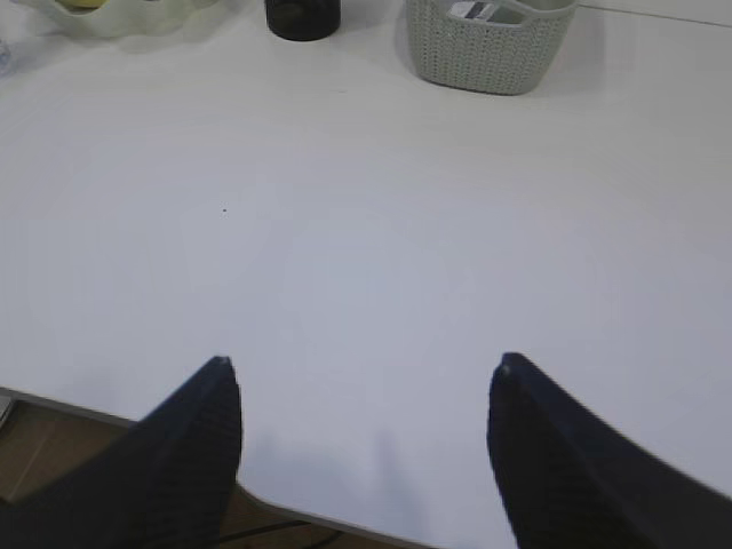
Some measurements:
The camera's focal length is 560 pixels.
- the spot at (219, 516) depth value (m): 0.104
- depth of the spot at (634, 316) (m): 0.383
- depth reading for the spot at (430, 221) (m): 0.434
